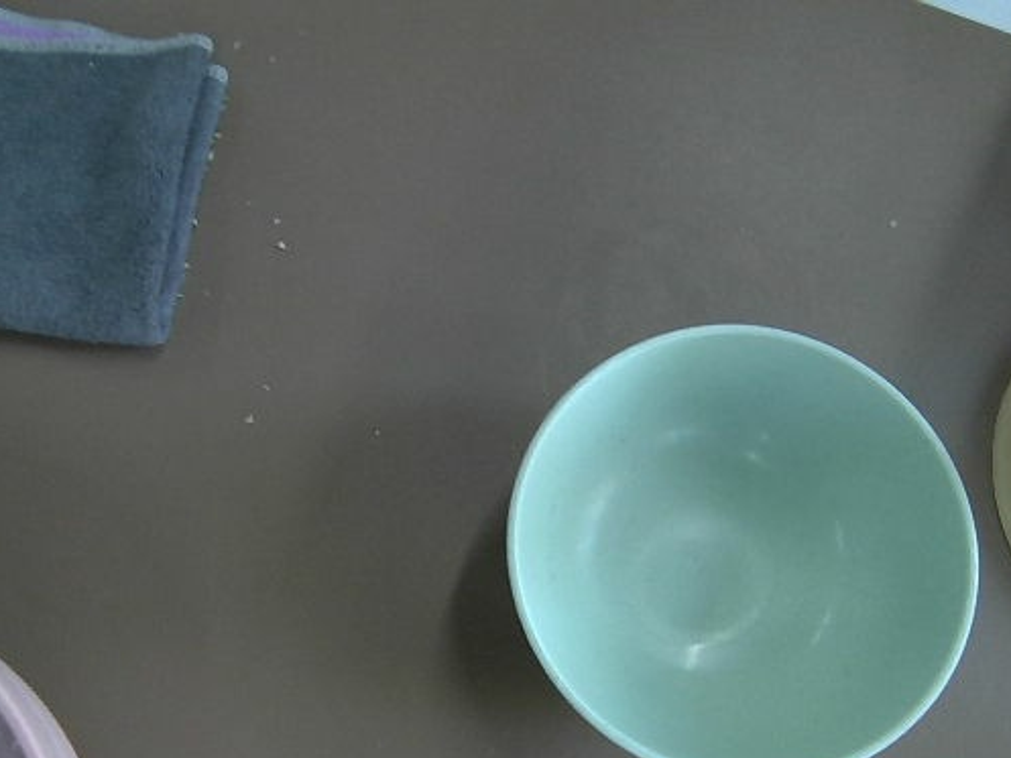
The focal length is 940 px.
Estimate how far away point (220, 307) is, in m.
0.35
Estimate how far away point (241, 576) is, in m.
0.33
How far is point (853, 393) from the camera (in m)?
0.28
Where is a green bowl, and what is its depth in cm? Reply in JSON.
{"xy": [745, 553], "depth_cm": 31.8}
